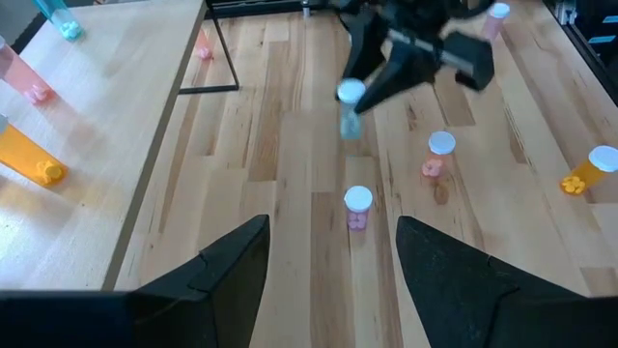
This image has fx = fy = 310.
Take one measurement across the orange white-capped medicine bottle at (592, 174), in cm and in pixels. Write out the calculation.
True span ≈ 2.6 cm
Opposite edges: (584, 162), (598, 182)
Apparent span = sqrt((598 - 584)^2 + (182 - 162)^2) = 24 px
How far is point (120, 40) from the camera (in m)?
0.336
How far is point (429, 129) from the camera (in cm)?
41.7
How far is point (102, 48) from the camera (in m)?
0.331
